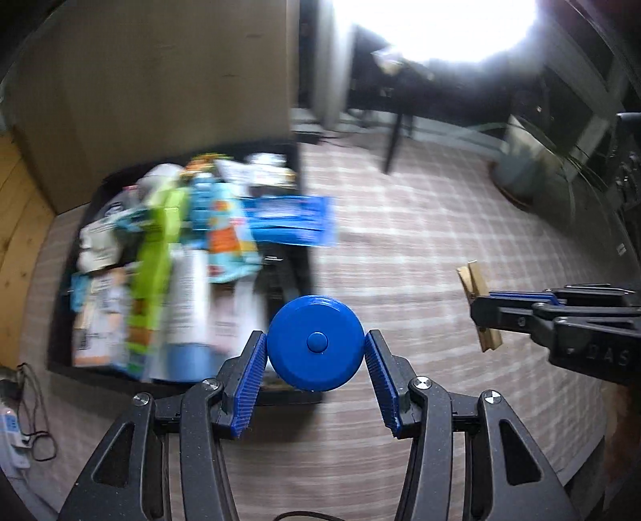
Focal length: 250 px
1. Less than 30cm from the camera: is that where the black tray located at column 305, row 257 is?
yes
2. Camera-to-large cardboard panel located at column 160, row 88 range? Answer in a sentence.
Measured from the camera, the large cardboard panel located at column 160, row 88 is 21.4cm away.
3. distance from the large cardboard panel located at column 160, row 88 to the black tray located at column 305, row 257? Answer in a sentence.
The segment joining the large cardboard panel located at column 160, row 88 and the black tray located at column 305, row 257 has a length of 31.2cm.
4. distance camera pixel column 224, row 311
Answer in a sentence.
Seen from the camera, pixel column 224, row 311 lies at a depth of 18.3cm.
